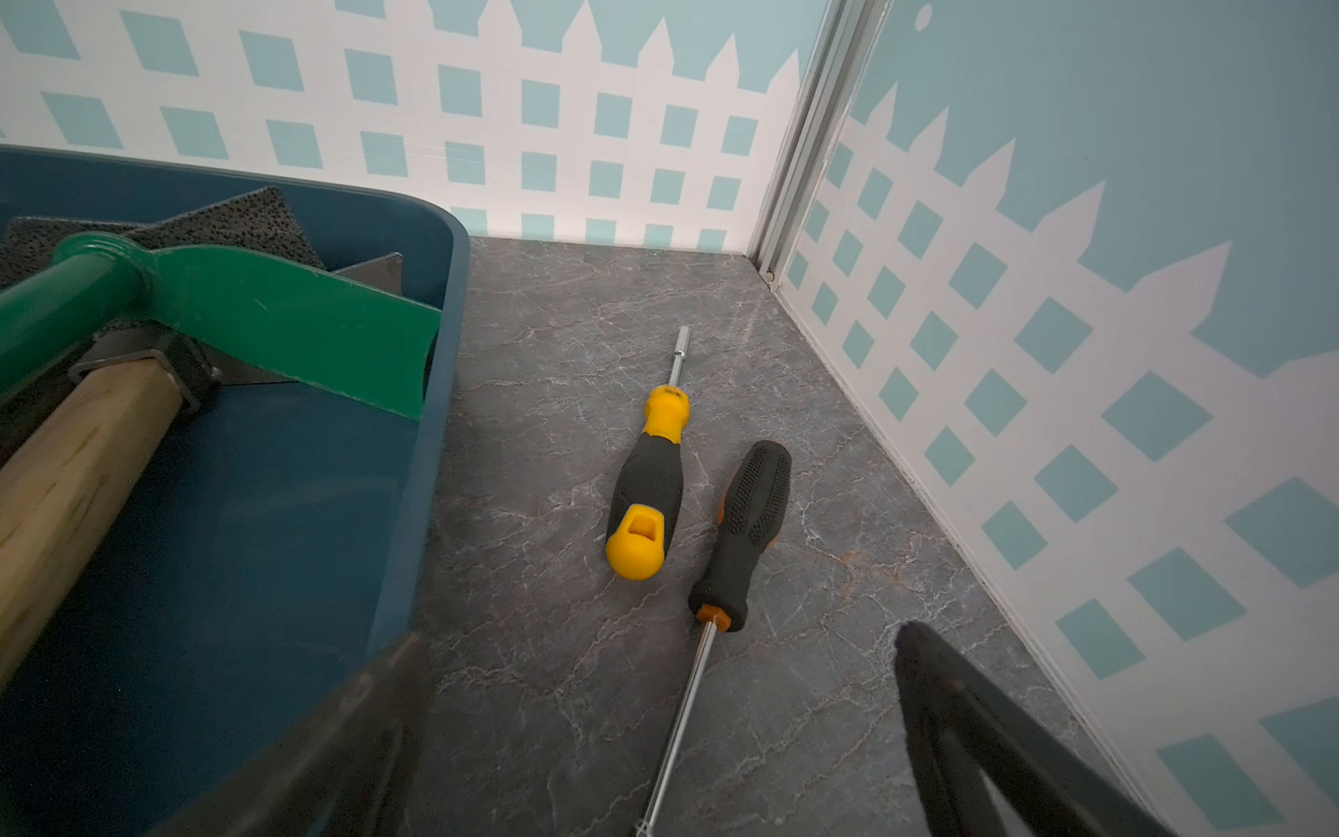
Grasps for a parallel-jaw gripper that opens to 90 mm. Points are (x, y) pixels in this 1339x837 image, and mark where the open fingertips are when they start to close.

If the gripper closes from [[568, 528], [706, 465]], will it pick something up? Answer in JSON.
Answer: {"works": true}

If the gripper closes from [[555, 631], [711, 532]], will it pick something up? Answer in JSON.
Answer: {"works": false, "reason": "slips"}

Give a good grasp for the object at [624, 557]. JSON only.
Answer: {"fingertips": [[600, 471], [694, 500]]}

